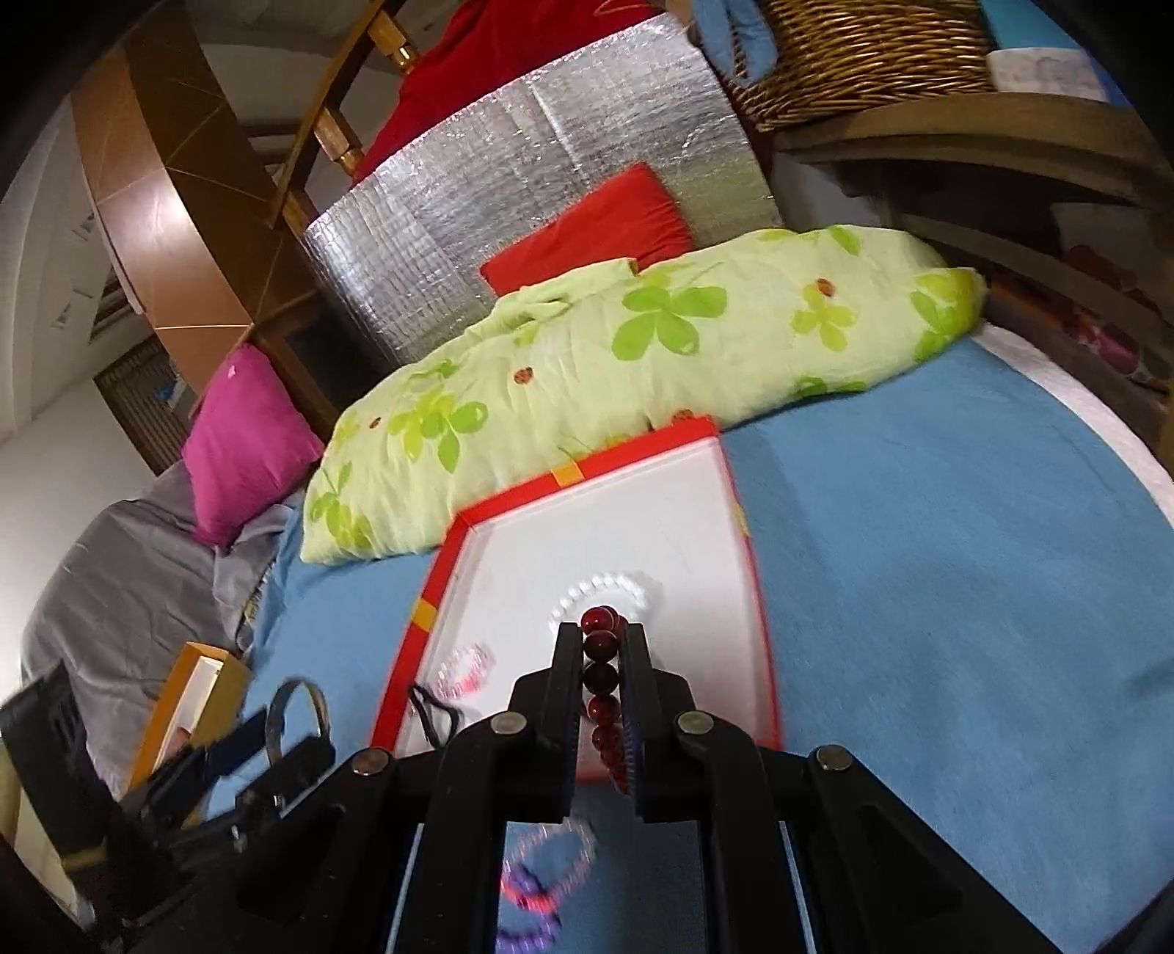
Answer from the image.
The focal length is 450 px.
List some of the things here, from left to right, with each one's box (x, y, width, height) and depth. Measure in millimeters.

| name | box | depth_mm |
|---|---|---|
| magenta pillow | [183, 344, 141, 203] | 705 |
| green floral blanket | [302, 226, 683, 336] | 367 |
| silver foil sheet | [305, 15, 475, 348] | 819 |
| black hair tie | [408, 683, 54, 67] | 304 |
| red pillow | [480, 162, 215, 134] | 700 |

